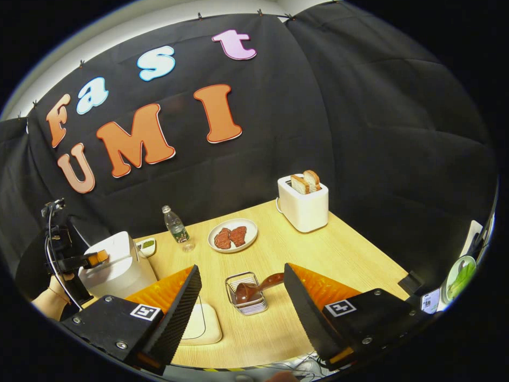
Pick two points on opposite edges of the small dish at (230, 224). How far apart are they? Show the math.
True span ≈ 20.5 cm
Edge pixels: (208, 244), (257, 228)
Span in pixels = √((257 - 208)² + (244 - 228)²) = 52 px
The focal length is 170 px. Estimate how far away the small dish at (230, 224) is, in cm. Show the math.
Distance = focal length · true span / span in pixels = 170 · 20.5 / 52 = 67.0 cm
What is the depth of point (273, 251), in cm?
53.8
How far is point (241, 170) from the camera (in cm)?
82.5
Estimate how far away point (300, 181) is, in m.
0.549
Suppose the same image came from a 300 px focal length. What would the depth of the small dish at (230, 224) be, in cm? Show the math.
Distance = focal length · true span / span in pixels = 300 · 20.5 / 52 = 118.3 cm
